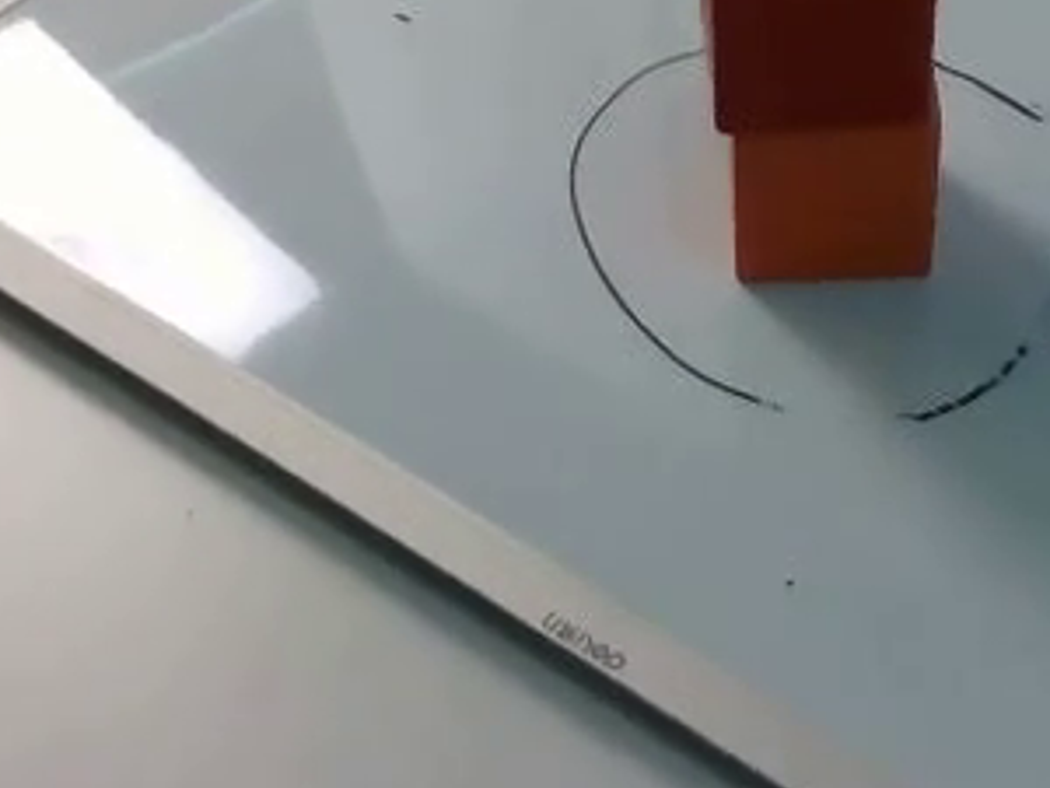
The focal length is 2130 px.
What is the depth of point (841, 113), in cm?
48.9
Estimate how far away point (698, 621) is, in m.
0.47
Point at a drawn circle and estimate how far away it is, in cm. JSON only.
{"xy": [908, 348], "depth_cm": 51.7}
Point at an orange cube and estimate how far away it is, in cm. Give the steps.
Position in the image: (831, 197)
Edge pixels: (736, 196), (935, 186)
Size in pixels = sqrt((935 - 736)^2 + (196 - 186)^2) = 199 px
Real size: about 4.7 cm
Distance = focal length * real size / size in pixels = 2130 * 4.7 / 199 = 50.3 cm
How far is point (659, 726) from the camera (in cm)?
45.7
